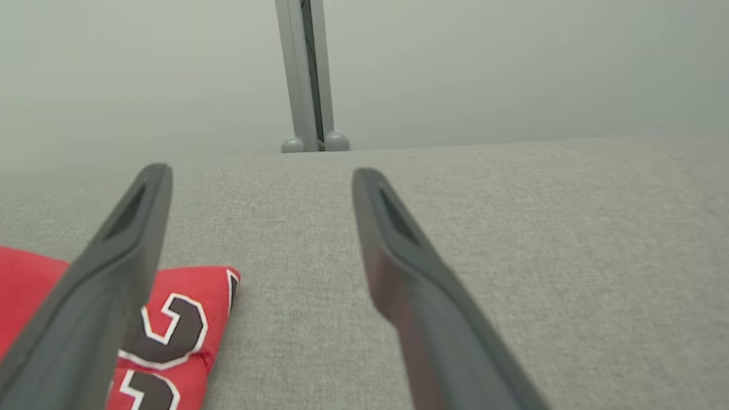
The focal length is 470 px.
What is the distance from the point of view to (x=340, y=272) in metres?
0.284

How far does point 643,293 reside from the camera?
0.273 metres

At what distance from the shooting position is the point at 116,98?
0.684 meters

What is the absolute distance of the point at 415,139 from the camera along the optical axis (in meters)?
0.733

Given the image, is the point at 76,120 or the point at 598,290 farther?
the point at 76,120

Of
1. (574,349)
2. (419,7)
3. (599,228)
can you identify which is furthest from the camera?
(419,7)

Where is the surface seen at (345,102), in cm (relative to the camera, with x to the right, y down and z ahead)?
(-3.0, -15.8, 70.0)

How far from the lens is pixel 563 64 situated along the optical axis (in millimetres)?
665

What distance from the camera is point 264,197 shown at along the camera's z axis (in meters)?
0.360

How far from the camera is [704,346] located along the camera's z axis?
0.246 metres

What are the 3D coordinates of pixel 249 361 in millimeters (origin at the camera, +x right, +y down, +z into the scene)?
(-58, 79, 233)

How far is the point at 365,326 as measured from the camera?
25.1 centimetres

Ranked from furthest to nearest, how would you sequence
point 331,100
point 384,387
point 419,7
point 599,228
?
point 331,100
point 419,7
point 599,228
point 384,387

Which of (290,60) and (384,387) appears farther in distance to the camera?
(290,60)

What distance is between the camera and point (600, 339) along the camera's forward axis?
24.8 centimetres

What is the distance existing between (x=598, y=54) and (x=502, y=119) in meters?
0.143

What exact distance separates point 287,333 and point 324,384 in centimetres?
3.5

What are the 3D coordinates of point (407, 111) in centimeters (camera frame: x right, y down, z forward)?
(6.3, -14.3, 70.7)

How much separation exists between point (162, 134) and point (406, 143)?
0.401 m

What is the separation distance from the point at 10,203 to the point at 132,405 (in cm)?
31.8

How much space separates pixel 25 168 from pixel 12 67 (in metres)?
0.209

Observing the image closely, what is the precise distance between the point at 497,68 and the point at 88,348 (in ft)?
2.235

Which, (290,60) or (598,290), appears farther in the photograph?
(290,60)
